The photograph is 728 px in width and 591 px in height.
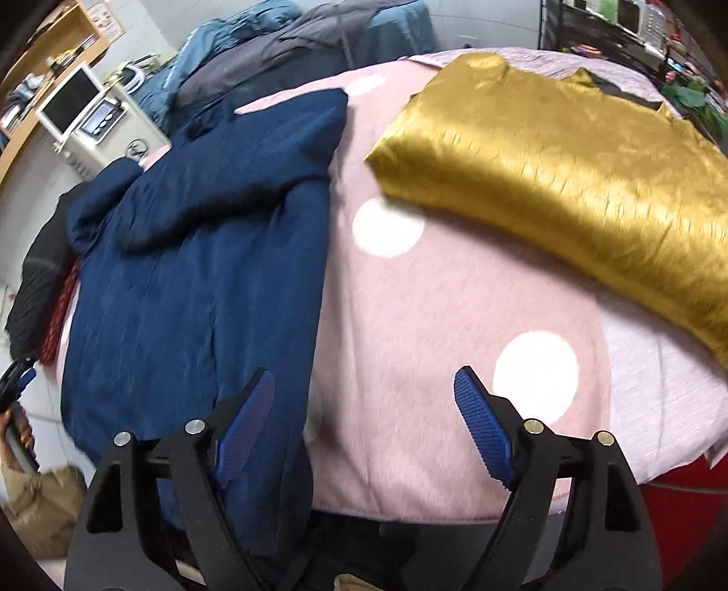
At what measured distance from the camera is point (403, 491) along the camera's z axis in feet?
0.55

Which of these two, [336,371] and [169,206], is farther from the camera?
[169,206]

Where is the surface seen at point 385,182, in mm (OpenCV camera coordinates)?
(21, -104, 245)

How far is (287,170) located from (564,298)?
0.27 meters

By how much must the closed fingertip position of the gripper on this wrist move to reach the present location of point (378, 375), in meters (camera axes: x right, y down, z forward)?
(0.011, 0.025, 0.077)

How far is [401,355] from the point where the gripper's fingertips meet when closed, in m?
0.08

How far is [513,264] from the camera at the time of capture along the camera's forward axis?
20.3 centimetres

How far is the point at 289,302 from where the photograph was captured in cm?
18.4

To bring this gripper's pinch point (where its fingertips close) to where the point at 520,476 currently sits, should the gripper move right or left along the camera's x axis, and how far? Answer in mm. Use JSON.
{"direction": "right", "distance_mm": 42}

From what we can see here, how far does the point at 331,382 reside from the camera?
0.21 metres

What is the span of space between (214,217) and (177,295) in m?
0.10

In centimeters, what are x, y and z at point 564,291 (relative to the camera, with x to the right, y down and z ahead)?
(16.1, -0.3, 17.9)

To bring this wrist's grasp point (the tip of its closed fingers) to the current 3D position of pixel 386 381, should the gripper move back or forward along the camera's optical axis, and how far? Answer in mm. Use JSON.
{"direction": "forward", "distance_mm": 74}

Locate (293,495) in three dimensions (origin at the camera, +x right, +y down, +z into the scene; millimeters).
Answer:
(-44, 127, 138)

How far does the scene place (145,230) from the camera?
31.2cm

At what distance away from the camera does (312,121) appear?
28.1 cm

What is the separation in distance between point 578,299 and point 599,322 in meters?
0.03

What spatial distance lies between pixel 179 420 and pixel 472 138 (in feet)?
1.13

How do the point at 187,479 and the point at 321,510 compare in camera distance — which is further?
the point at 321,510

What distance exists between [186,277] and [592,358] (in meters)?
0.39

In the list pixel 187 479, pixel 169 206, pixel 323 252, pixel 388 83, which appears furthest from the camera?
pixel 388 83

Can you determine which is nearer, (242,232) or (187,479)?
(187,479)

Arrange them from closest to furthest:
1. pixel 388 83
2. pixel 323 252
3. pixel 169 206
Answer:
pixel 323 252
pixel 169 206
pixel 388 83

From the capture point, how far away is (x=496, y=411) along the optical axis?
0.264 feet

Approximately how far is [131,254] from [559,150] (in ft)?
1.86

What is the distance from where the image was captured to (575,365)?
0.16 metres

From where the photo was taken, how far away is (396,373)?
203 mm
